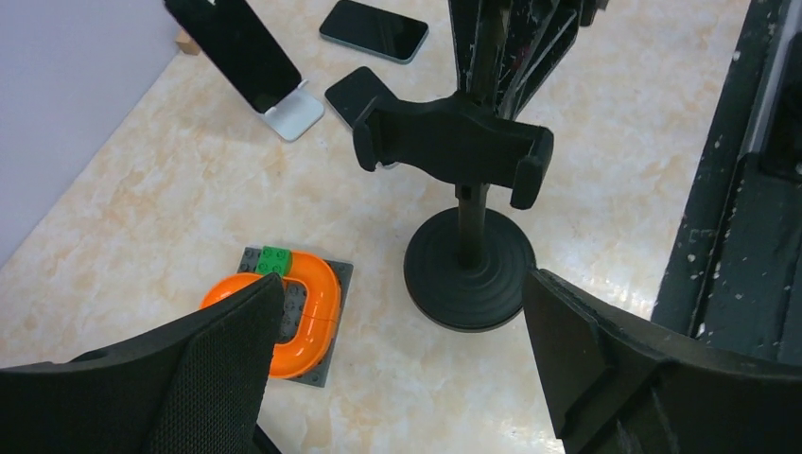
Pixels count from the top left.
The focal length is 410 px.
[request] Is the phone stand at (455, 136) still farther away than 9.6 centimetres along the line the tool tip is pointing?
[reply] no
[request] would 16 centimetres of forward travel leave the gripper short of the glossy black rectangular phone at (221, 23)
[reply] yes
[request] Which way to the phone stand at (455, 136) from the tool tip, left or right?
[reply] right
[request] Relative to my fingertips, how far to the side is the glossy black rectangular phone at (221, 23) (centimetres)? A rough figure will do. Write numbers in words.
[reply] twenty centimetres left
